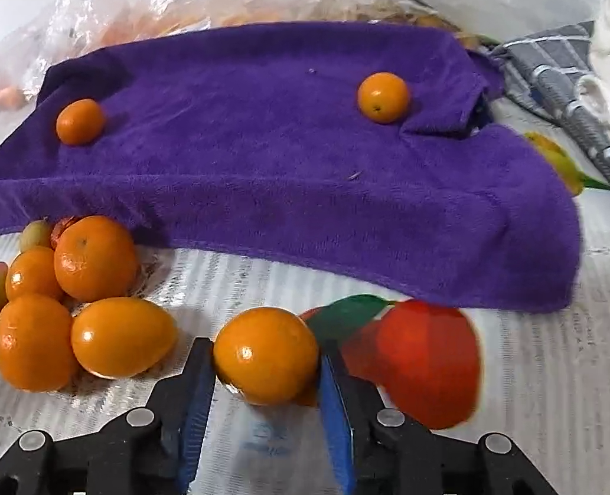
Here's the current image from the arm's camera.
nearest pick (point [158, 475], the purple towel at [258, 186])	Point [158, 475].
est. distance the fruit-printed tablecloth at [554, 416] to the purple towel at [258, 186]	147 mm.
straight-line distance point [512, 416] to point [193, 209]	151 mm.
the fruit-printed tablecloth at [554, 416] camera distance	104 mm.
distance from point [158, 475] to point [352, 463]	39 mm.
